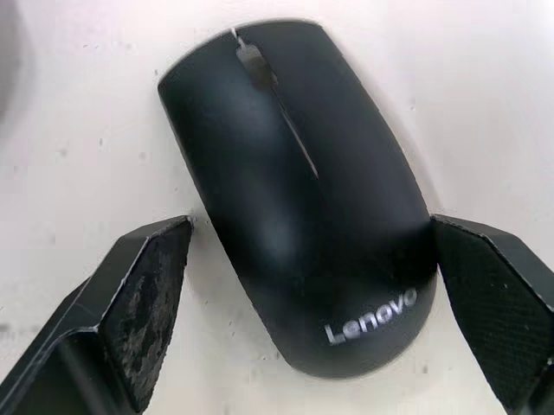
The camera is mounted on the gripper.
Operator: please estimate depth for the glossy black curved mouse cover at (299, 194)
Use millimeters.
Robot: 89 millimeters
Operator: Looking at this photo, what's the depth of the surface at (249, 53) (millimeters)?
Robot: 96 millimeters
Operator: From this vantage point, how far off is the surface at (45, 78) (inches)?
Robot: 4.1 inches
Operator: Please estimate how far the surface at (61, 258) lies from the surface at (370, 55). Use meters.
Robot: 0.117 meters
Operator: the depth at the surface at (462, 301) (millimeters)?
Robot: 83 millimeters
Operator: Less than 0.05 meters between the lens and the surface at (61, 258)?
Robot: Nope
